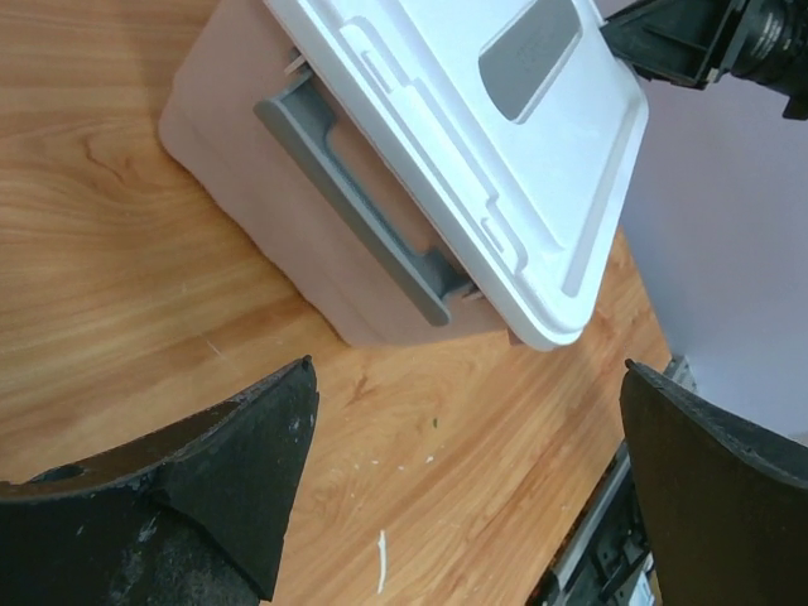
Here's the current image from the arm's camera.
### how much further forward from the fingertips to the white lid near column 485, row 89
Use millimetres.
142 mm

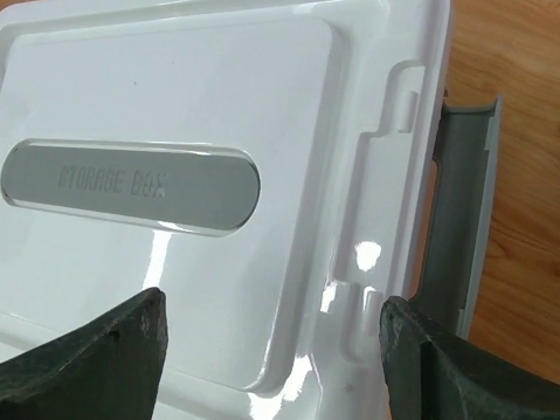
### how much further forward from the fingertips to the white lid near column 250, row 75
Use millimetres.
96 mm

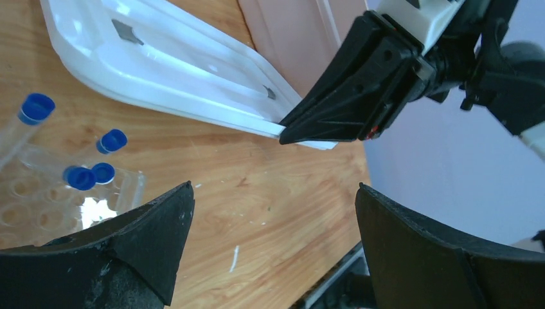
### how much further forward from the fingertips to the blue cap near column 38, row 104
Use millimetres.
37 mm

